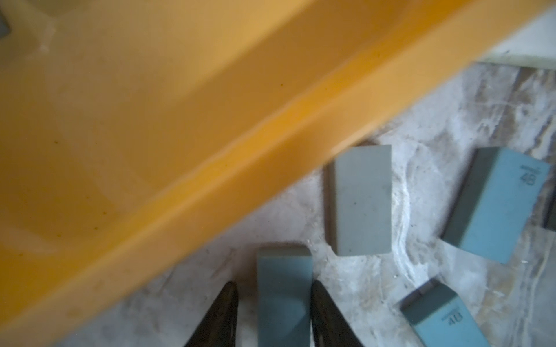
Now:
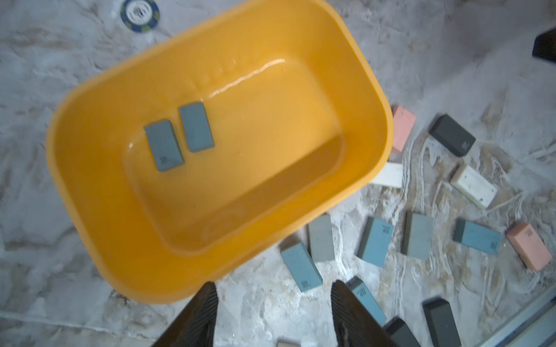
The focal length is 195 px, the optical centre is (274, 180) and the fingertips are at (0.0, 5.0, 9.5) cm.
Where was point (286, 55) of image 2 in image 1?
out of view
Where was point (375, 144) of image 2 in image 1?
out of view
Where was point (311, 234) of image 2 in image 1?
[340, 191]
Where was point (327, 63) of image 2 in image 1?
out of view
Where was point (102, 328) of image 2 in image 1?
out of view
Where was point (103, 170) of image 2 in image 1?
out of view
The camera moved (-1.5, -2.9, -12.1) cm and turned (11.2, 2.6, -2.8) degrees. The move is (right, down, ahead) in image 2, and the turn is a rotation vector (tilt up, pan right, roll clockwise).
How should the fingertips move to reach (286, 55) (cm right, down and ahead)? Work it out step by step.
Match in image 1: out of view, so can't triangulate
Estimated depth ≈ 21.2 cm
Right of the camera ≈ 1.3 cm
Down from the camera ≈ -12.7 cm
From the fingertips = (right, down, depth) − fingertips = (1.3, -12.7, 21.2) − (0.0, 5.0, 9.5) = (1.3, -17.7, 11.7) cm
Between the fingers? no
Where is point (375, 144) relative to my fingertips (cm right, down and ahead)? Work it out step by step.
Match in image 1: out of view, so can't triangulate
Estimated depth ≈ 16.6 cm
Right of the camera ≈ 8.5 cm
Down from the camera ≈ -2.9 cm
From the fingertips = (right, down, depth) − fingertips = (8.5, -2.9, 16.6) − (0.0, 5.0, 9.5) = (8.5, -7.9, 7.1) cm
Between the fingers? no
